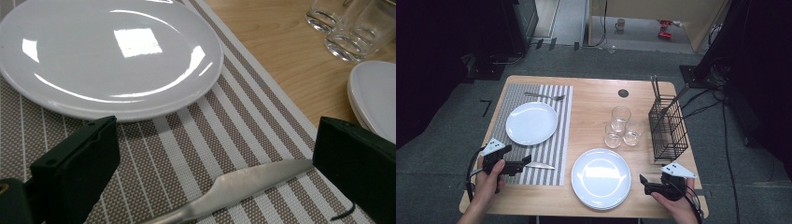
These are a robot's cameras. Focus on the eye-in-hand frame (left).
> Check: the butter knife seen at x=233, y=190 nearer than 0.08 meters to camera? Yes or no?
No.
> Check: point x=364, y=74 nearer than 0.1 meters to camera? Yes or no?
No.
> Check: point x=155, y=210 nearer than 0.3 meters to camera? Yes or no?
Yes.
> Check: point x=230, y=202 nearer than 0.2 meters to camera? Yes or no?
Yes.
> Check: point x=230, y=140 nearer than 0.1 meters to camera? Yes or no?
No.
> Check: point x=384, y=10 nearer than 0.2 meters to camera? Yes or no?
No.
